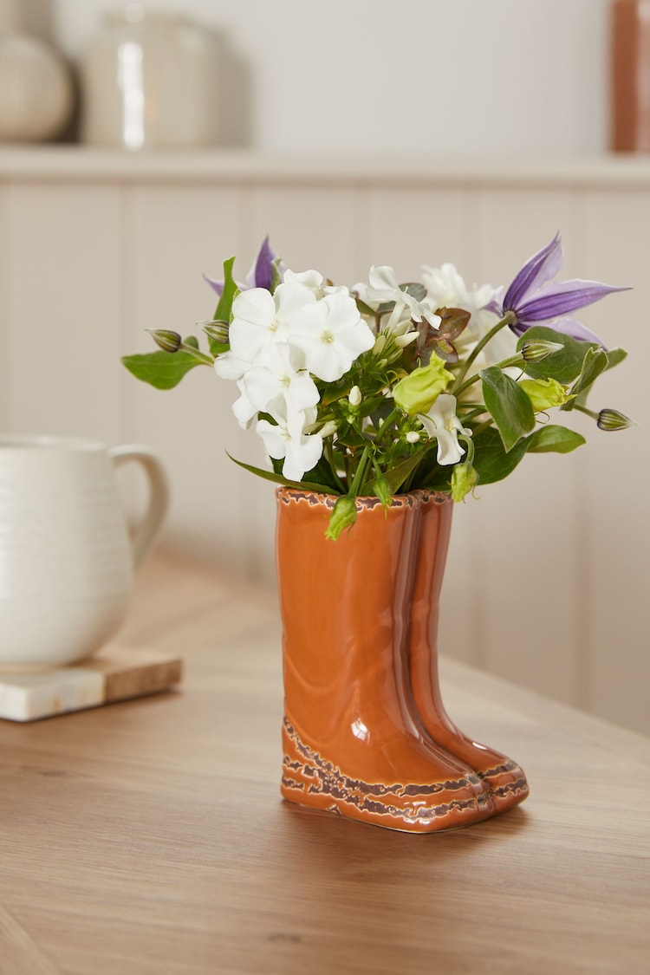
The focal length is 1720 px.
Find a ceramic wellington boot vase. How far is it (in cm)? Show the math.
Position in the image: (359, 672)
Edges: (321, 494), (393, 828)
Span in pixels = √((393 - 321)² + (828 - 494)²) = 342 px
Actual span ≈ 12.7 cm
Distance from the camera = focal length × actual span / span in pixels = 1720 × 12.7 / 342 = 63.9 cm
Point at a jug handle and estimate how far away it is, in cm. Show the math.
Position in the image: (154, 494)
Edges: (138, 568), (139, 444)
Span in pixels = √((139 - 138)² + (568 - 444)²) = 124 px
Actual span ≈ 6.3 cm
Distance from the camera = focal length × actual span / span in pixels = 1720 × 6.3 / 124 = 87.4 cm
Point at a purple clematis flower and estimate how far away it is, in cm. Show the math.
Position in the image: (550, 295)
Edges: (509, 288), (627, 289)
Span in pixels = √((627 - 509)² + (289 - 288)²) = 118 px
Actual span ≈ 4.4 cm
Distance from the camera = focal length × actual span / span in pixels = 1720 × 4.4 / 118 = 64.1 cm
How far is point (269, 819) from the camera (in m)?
0.65
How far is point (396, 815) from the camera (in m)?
0.63
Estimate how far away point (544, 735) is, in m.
0.75
